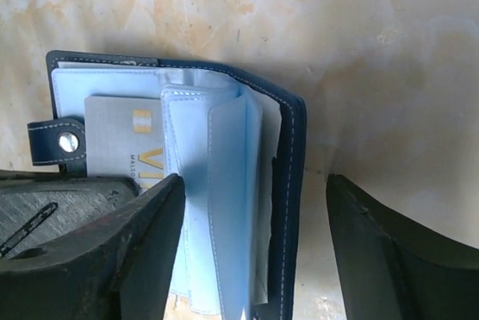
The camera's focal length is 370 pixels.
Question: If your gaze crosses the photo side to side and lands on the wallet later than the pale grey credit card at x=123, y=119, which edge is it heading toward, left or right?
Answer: Right

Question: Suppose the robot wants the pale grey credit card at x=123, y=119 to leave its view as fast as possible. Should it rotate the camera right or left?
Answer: Right

